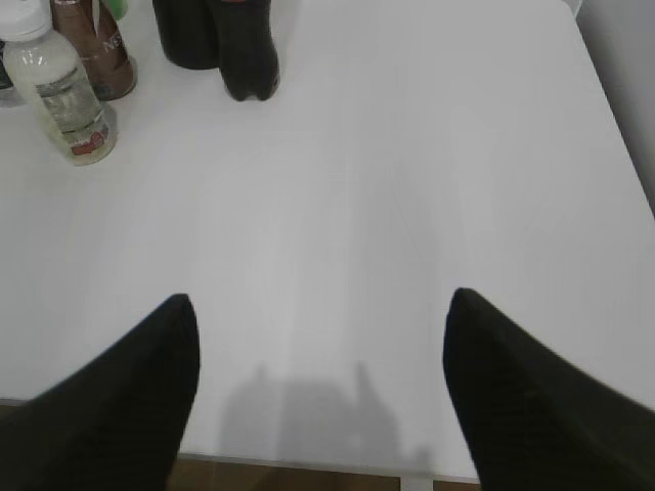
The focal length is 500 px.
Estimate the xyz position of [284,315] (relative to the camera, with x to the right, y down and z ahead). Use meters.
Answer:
(-0.034, 0.066, 0.373)

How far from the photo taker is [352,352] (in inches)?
14.05

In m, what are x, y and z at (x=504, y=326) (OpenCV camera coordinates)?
(0.034, 0.020, 0.098)

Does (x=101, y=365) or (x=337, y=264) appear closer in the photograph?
(x=101, y=365)

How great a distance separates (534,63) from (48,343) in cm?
52.4

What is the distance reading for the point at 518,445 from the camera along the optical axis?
8.3 cm

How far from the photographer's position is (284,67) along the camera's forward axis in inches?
21.39

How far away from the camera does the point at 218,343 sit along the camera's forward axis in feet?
1.183

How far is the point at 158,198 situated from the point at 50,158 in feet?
0.383

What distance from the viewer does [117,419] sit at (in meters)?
0.077

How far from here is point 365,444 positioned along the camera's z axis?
32.2cm

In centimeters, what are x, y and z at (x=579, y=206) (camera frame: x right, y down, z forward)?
(21.4, -1.8, 43.2)

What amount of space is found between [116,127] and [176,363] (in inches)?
17.20

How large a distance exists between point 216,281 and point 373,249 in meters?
0.126

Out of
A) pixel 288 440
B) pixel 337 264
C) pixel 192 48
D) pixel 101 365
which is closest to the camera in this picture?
pixel 101 365

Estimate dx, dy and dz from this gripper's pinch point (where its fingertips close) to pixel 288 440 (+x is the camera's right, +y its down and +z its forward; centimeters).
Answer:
(-2.6, 11.1, 20.2)

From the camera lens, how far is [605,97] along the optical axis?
1.686 ft

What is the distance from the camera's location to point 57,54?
0.376 m

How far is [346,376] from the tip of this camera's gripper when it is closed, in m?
0.239

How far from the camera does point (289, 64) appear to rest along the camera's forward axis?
0.544 metres

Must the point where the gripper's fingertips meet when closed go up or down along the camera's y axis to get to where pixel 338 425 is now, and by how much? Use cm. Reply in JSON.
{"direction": "down", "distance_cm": 10.4}

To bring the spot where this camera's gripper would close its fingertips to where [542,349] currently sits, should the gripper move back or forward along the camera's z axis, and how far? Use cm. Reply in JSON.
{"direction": "back", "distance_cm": 3.0}

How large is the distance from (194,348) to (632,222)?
420 mm

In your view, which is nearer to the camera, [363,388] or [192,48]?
[363,388]

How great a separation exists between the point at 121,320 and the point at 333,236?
17.2 cm

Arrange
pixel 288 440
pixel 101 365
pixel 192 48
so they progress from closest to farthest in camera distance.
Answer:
pixel 101 365 < pixel 288 440 < pixel 192 48

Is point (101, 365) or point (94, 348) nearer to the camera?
point (101, 365)
